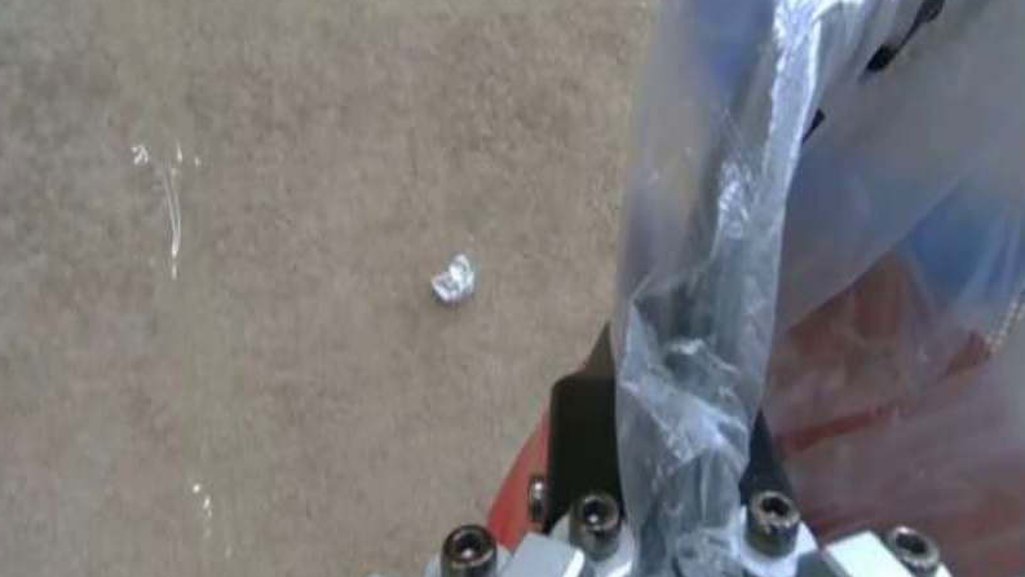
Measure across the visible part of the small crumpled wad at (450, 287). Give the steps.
Real size ≈ 3.7 cm
Edges: (437, 299), (473, 266)
Size in pixels = √((473 - 437)² + (299 - 266)²) = 49 px
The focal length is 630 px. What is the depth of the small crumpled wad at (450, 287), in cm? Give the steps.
Depth = focal length × real size / size in pixels = 630 × 3.7 / 49 = 47.6 cm
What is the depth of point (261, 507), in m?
0.411
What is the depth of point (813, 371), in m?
0.201
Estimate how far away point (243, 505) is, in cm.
40.7
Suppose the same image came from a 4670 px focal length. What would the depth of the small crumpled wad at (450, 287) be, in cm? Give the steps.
Depth = focal length × real size / size in pixels = 4670 × 3.7 / 49 = 352.6 cm
